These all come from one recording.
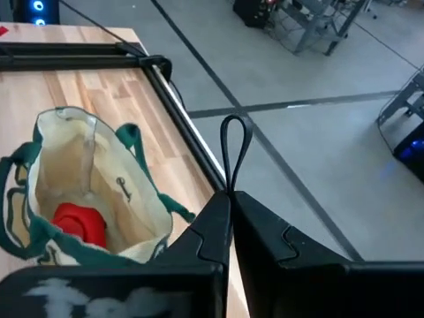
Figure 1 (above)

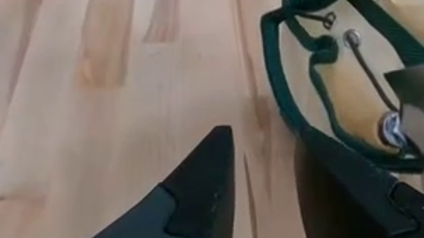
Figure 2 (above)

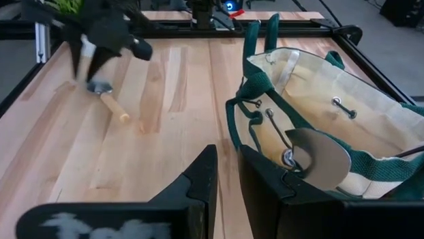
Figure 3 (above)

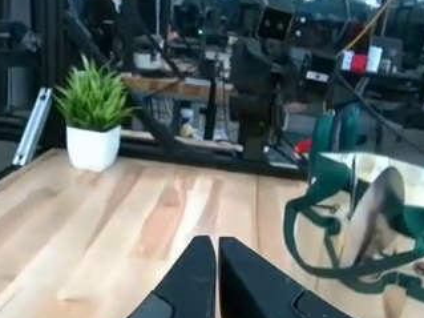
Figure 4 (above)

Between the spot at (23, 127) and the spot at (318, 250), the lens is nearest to the spot at (318, 250).
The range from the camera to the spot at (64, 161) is 0.71 m.
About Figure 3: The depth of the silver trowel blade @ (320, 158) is 0.17 m.
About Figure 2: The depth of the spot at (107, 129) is 0.34 m.
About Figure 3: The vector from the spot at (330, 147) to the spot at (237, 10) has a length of 0.57 m.
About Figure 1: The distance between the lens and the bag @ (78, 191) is 0.40 m.
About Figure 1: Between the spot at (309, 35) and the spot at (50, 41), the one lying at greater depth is the spot at (309, 35).
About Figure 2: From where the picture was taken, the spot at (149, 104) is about 0.35 m away.
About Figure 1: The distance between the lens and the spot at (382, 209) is 1.97 m.
